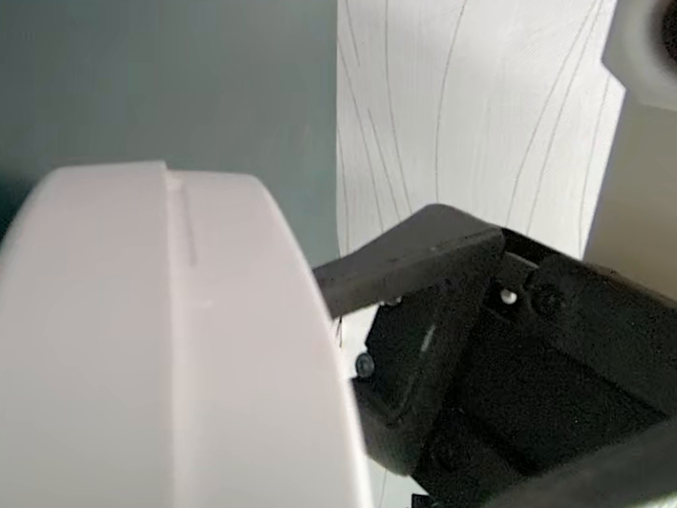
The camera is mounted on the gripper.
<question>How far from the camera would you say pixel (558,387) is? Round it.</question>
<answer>The depth is 17 cm.</answer>
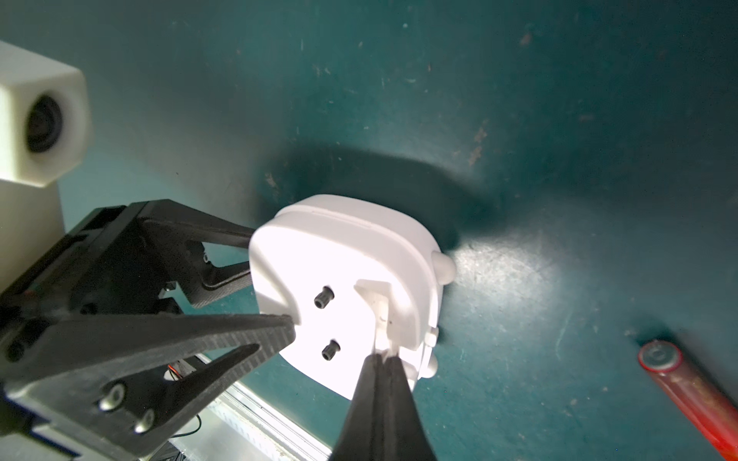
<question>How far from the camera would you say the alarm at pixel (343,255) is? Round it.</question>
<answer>The depth is 10 cm.</answer>
